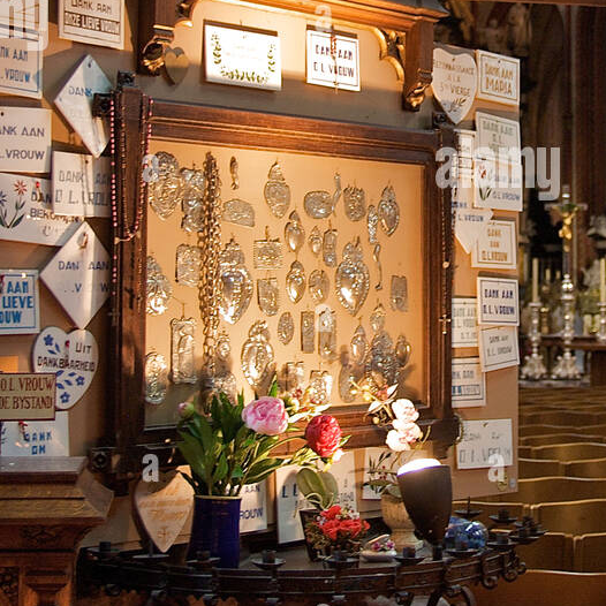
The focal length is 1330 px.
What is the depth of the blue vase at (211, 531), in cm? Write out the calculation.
Edges: (223, 495), (223, 568)
Physical size ≈ 18.9 cm
Size in pixels = 568 - 495 = 73 px
Distance from the camera = focal length × physical size / size in pixels = 1330 × 18.9 / 73 = 344.3 cm
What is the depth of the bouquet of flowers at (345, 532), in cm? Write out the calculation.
Edges: (316, 526), (368, 526)
Physical size ≈ 13.5 cm
Size in pixels = 368 - 316 = 52 px
Distance from the camera = focal length × physical size / size in pixels = 1330 × 13.5 / 52 = 345.3 cm
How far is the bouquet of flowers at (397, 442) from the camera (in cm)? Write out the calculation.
Edges: (395, 387), (392, 496)
Physical size ≈ 33.7 cm
Size in pixels = √((395 - 392)² + (496 - 387)²) = 109 px
Distance from the camera = focal length × physical size / size in pixels = 1330 × 33.7 / 109 = 411.2 cm
